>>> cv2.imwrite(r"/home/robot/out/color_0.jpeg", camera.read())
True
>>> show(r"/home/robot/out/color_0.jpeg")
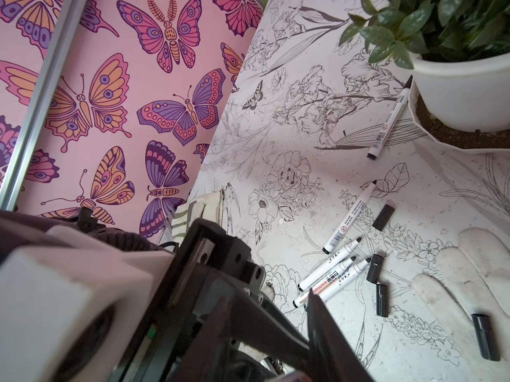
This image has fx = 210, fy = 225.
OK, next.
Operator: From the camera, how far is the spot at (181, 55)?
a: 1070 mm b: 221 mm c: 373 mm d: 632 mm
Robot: d
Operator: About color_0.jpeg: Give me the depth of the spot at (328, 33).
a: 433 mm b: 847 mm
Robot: a
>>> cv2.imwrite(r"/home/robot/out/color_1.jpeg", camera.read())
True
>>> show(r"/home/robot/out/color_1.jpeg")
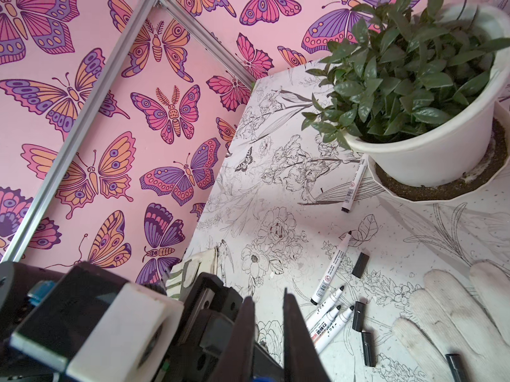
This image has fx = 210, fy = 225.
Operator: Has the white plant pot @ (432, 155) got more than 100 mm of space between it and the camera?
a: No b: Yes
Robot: b
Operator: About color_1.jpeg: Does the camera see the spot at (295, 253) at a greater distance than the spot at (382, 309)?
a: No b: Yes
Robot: b
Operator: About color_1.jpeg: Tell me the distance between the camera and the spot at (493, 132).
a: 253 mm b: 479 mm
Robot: a
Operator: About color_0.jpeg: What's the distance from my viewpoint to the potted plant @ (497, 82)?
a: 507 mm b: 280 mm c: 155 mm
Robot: c
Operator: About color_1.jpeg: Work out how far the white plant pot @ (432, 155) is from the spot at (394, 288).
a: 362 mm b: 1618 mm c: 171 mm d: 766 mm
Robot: c
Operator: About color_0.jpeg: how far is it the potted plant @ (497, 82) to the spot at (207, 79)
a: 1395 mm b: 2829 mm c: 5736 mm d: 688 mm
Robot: d
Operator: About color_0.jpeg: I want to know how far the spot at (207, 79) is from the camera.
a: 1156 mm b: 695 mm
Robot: b
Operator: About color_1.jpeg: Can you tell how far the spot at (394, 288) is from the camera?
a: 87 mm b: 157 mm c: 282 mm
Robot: c
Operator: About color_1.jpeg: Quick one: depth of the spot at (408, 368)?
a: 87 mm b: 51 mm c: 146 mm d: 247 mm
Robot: d
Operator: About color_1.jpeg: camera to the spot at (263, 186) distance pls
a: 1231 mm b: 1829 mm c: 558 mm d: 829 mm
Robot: c
